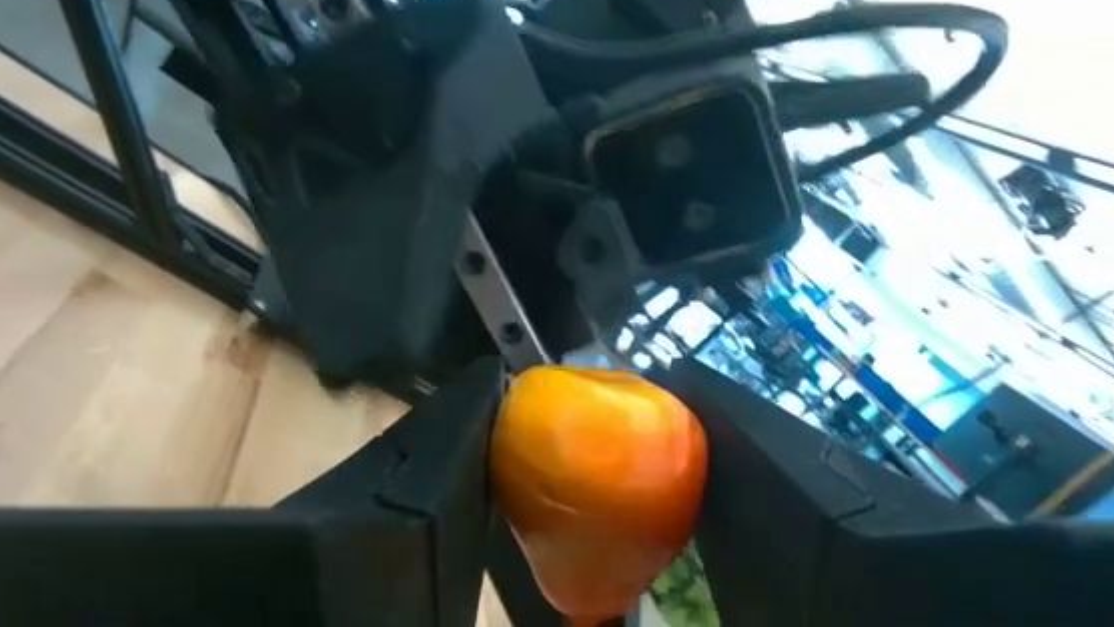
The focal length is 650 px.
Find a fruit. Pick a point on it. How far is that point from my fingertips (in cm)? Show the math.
Where the fingertips would meet: at (601, 382), depth ≈ 10.9 cm
Fruit: at (598, 443), depth ≈ 8.6 cm
Ahead = object depth - fingertip depth = 8.6 - 10.9 = -2.3 cm
Right of the fingertips ≈ -0.3 cm
Down from the fingertips ≈ 0.4 cm
Total distance = √(ahead² + right² + down²) = √((-2.3)² + (-0.3)² + 0.4²) = 2.4 cm
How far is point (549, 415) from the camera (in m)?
0.089
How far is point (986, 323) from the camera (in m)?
4.038
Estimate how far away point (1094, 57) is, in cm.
325.3
